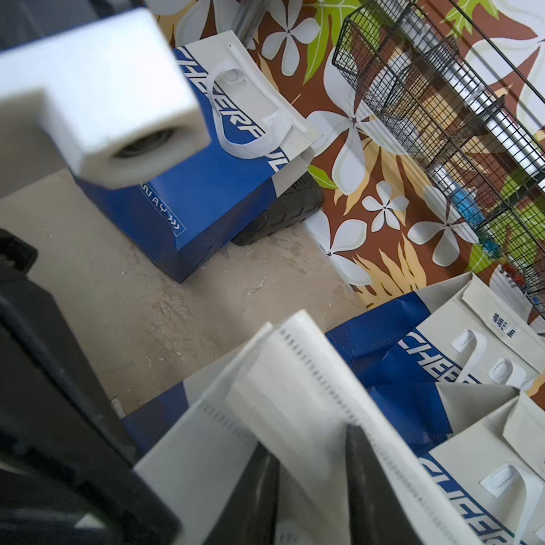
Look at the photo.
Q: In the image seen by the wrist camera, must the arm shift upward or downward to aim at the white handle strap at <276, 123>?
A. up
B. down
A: A. up
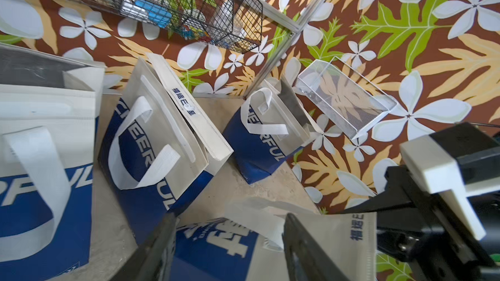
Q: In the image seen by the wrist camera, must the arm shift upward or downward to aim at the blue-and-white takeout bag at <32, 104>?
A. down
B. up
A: B. up
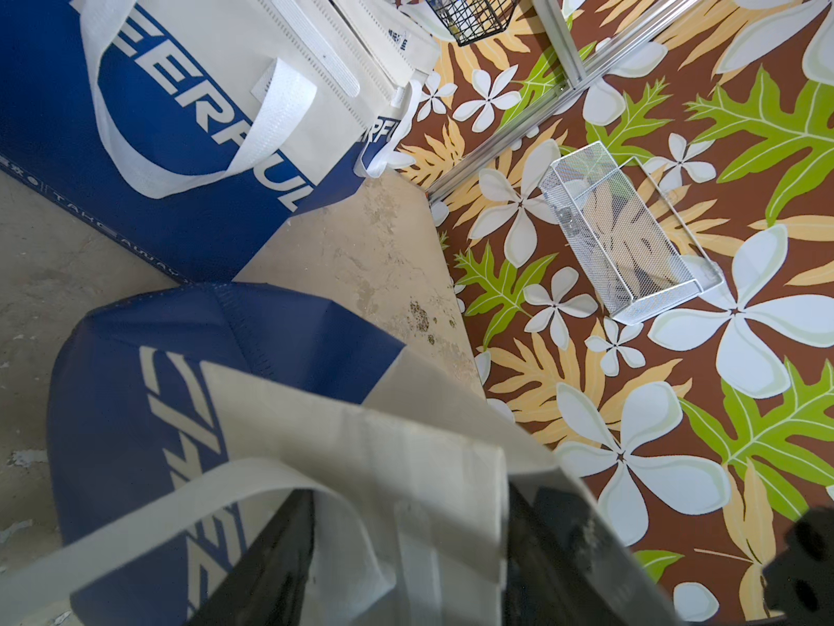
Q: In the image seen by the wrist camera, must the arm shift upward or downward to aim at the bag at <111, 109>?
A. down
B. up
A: B. up
